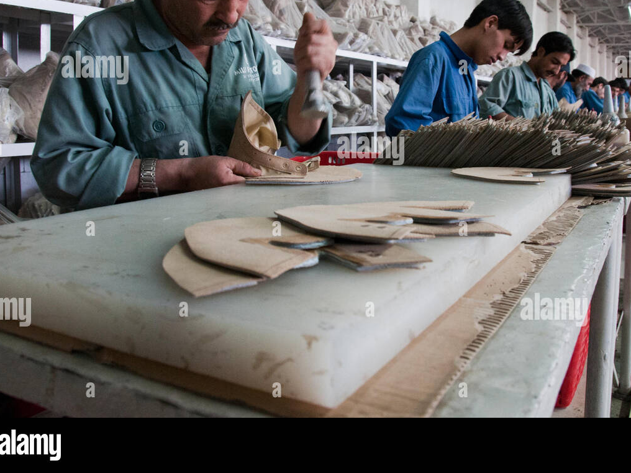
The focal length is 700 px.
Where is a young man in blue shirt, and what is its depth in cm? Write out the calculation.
Position in the image: (457, 66)
Endpoints: (386, 133), (522, 5)
Apparent size = √((522 − 386)² + (133 − 5)²) = 187 px
Physical size ≈ 64.6 cm
Distance = focal length × physical size ÷ apparent size = 700 × 64.6 ÷ 187 = 241.8 cm
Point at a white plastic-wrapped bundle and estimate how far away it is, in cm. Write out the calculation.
Position in the image: (33, 94)
Endpoints: (21, 134), (49, 51)
Apparent size = √((49 − 21)² + (134 − 51)²) = 88 px
Physical size ≈ 26.7 cm
Distance = focal length × physical size ÷ apparent size = 700 × 26.7 ÷ 88 = 212.4 cm
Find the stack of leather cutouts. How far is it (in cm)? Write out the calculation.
Position in the image: (313, 239)
Endpoints: (163, 263), (507, 231)
Apparent size = √((507 − 163)² + (263 − 231)²) = 345 px
Physical size ≈ 41.2 cm
Distance = focal length × physical size ÷ apparent size = 700 × 41.2 ÷ 345 = 83.6 cm
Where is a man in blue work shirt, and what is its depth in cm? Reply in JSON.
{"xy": [174, 72], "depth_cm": 151.8}
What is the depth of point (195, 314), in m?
0.715
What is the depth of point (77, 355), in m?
0.768
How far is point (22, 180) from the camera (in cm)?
256.6
